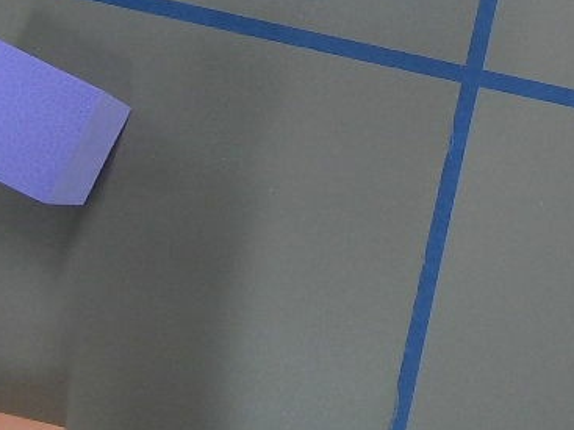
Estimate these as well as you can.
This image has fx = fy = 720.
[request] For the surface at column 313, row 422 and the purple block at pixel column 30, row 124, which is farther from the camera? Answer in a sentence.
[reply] Of the surface at column 313, row 422 and the purple block at pixel column 30, row 124, the one with the larger depth is the surface at column 313, row 422.
